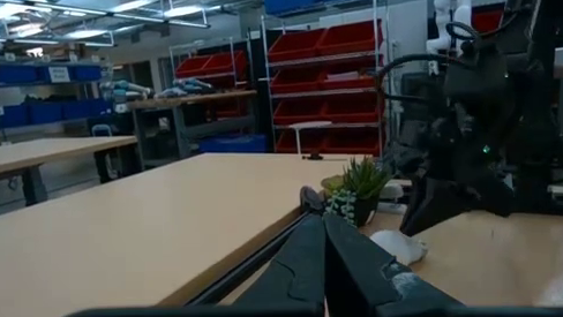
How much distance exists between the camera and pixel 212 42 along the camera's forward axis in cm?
550.2

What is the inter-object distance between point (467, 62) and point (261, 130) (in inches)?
142.86

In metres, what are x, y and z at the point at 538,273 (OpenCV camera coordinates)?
(0.321, 0.144, 0.448)

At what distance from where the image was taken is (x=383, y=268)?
0.233ft

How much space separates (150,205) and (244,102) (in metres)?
3.266

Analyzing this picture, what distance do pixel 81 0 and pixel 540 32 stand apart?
6.496 meters

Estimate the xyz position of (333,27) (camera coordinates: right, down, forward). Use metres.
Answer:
(0.489, -1.220, 3.481)

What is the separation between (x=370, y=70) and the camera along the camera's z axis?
10.712 feet

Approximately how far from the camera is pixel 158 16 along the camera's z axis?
564.0 centimetres

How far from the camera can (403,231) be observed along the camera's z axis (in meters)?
0.463

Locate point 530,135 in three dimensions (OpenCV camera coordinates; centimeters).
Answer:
(40.0, -3.7, 58.3)

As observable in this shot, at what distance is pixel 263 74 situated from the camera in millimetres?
4061

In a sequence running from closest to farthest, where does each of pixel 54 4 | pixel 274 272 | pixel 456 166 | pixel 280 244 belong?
pixel 274 272, pixel 456 166, pixel 280 244, pixel 54 4

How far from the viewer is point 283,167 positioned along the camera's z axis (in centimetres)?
114.4

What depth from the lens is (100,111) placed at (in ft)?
13.214

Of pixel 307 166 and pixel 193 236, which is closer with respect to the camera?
pixel 193 236

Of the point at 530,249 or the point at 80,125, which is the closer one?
the point at 530,249

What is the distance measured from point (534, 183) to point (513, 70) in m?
0.299

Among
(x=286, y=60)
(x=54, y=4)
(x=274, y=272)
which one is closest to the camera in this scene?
(x=274, y=272)

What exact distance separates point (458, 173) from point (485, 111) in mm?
78

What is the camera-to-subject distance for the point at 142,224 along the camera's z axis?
0.753m

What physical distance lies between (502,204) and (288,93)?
3.293 metres
